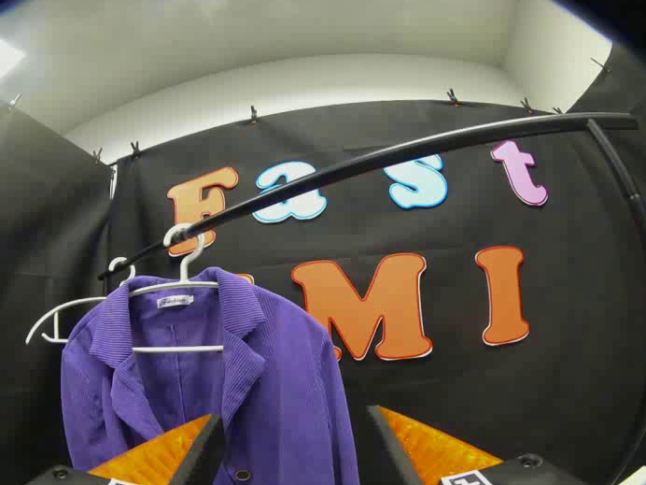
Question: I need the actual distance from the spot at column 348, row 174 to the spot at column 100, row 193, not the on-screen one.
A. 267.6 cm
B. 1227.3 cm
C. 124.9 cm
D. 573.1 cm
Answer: C

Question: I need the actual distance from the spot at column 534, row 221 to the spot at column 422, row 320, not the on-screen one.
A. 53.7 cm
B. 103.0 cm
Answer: A

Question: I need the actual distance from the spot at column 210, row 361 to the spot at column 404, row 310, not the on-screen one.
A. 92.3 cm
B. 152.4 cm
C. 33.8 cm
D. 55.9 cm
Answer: D

